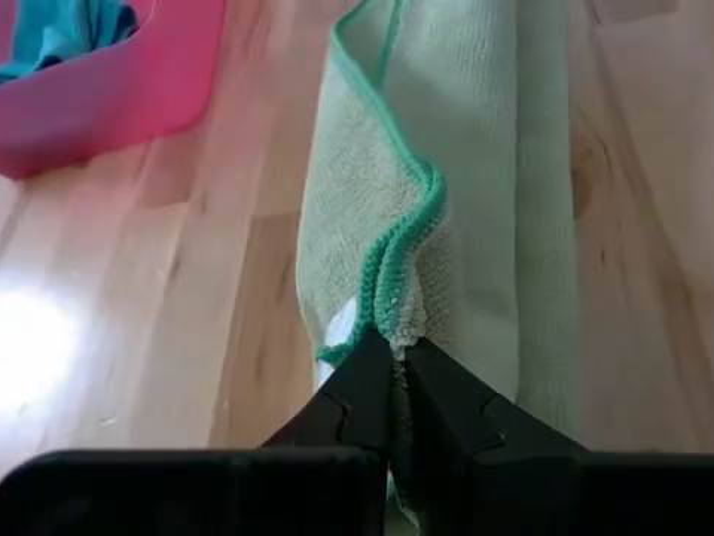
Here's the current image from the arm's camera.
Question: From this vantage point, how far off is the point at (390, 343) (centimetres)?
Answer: 9.7 centimetres

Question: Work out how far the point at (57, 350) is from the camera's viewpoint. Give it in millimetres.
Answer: 245 millimetres

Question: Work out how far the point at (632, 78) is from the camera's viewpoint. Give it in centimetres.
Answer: 22.0 centimetres

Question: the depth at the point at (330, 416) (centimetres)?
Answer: 6.6 centimetres

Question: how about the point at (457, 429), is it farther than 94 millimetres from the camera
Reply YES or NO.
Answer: NO

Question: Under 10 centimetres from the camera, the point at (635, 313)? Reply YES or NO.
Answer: NO

